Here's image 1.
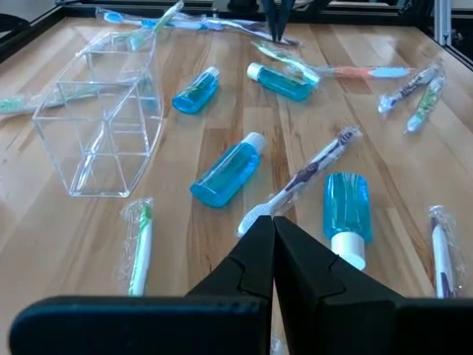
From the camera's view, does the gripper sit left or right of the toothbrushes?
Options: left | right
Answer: right
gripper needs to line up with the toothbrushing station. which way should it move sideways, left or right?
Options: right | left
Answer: left
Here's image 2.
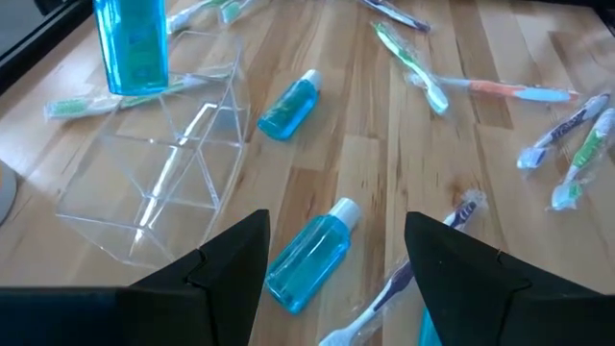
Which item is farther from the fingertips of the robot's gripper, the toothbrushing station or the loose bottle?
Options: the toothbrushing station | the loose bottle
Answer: the toothbrushing station
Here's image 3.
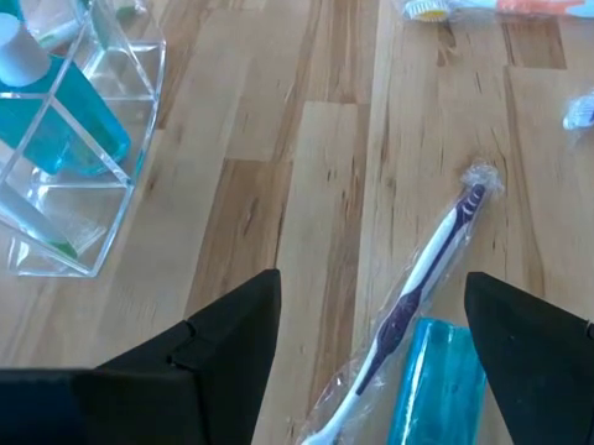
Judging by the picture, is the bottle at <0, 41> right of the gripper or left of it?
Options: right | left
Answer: left
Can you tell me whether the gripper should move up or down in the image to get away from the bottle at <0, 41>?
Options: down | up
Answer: down
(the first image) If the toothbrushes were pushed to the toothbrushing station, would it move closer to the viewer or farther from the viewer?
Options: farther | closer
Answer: farther
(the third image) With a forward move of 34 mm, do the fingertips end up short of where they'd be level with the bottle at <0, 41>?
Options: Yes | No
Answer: Yes
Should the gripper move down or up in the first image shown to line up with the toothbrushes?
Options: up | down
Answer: down
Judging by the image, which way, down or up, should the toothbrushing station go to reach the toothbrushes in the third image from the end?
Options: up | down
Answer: down
